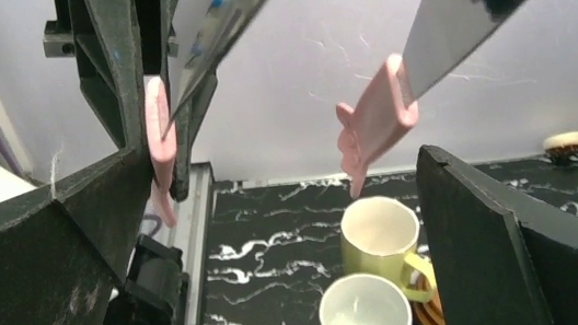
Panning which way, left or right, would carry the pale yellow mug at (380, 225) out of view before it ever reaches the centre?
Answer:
left
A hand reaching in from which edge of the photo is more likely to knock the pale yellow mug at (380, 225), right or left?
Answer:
right
